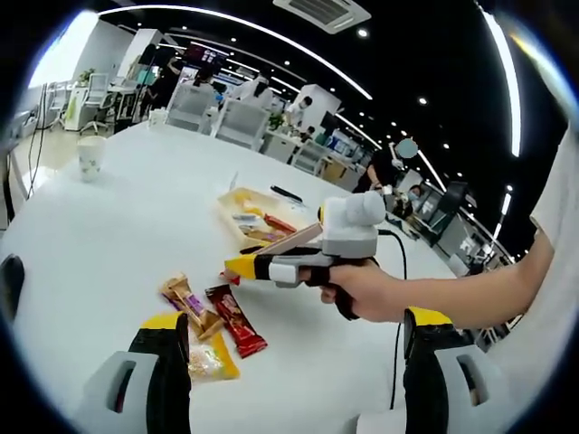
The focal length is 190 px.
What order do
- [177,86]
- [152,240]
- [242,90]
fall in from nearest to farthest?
[152,240]
[177,86]
[242,90]

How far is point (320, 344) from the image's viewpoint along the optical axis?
0.24 meters

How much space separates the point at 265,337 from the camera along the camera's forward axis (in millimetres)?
209

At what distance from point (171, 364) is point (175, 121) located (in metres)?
2.14

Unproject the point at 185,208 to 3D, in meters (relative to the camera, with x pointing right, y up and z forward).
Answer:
(-0.211, 0.031, 0.332)

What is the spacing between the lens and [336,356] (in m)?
0.23

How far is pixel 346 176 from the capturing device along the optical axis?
469.0 cm

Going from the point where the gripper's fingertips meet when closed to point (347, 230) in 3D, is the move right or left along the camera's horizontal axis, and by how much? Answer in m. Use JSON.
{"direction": "right", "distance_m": 0.061}

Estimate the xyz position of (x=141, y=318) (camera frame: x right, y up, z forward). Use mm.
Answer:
(-165, -103, 141)

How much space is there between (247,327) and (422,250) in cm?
137.8

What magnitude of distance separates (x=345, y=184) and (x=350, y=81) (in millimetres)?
2611

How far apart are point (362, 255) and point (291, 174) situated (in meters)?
0.81

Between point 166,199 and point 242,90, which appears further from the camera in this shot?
point 242,90

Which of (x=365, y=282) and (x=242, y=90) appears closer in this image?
(x=365, y=282)

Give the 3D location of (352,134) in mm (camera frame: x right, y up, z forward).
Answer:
(1758, 2660, 5050)

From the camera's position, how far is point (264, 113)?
60.84 inches

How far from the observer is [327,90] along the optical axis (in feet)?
15.02

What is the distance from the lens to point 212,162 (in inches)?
23.09

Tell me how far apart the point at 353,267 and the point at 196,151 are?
2.175 feet

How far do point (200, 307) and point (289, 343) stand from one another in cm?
12.3

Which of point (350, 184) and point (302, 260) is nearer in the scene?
point (302, 260)

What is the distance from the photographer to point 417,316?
8.2 centimetres

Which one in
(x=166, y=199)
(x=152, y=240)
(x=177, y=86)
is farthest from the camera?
(x=177, y=86)

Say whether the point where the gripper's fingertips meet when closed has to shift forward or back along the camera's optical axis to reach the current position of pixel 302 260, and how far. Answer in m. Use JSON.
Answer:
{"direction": "forward", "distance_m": 0.085}

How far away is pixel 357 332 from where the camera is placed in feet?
0.93

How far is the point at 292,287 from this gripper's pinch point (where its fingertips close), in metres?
0.11

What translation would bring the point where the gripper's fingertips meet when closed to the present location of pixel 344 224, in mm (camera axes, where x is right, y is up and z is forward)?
(58, 50, 77)
